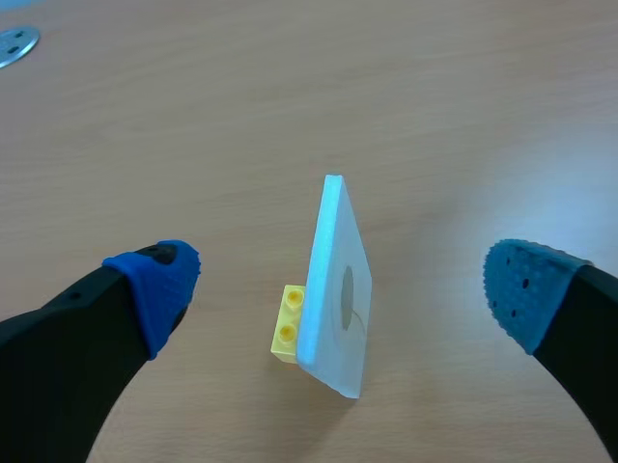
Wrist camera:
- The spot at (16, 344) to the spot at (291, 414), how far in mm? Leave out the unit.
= 121
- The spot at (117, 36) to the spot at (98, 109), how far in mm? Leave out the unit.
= 105
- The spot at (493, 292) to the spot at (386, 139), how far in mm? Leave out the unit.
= 140
